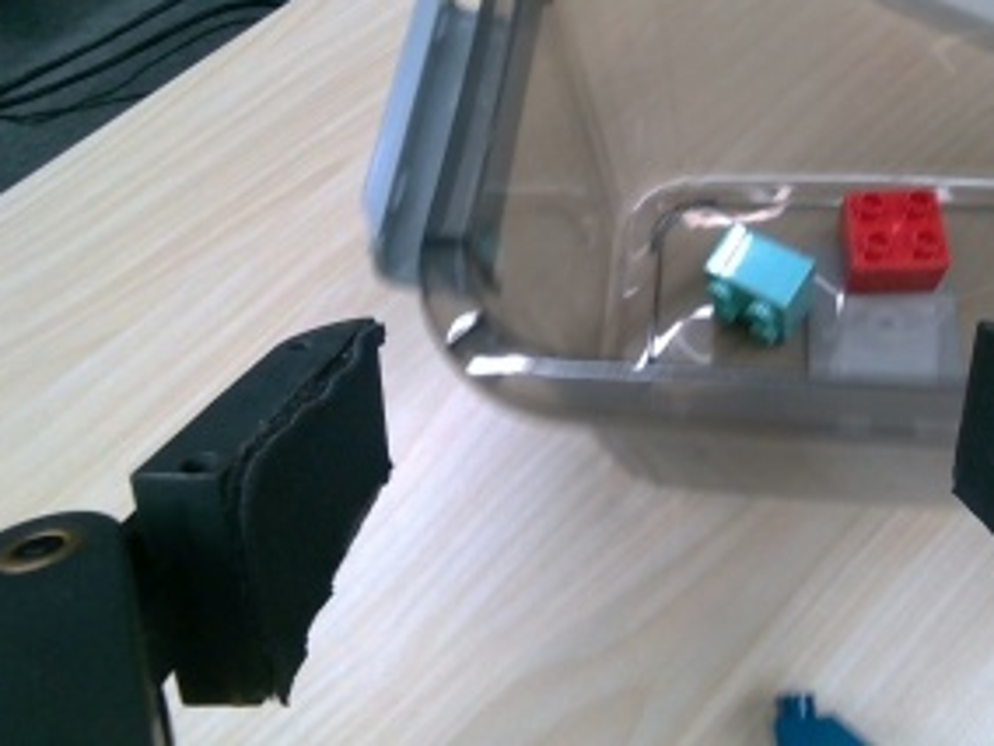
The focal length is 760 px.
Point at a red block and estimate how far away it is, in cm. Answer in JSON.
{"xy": [897, 253], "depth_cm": 26.1}
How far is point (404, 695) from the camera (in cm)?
24.0
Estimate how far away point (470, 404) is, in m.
0.281
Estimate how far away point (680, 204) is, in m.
0.305
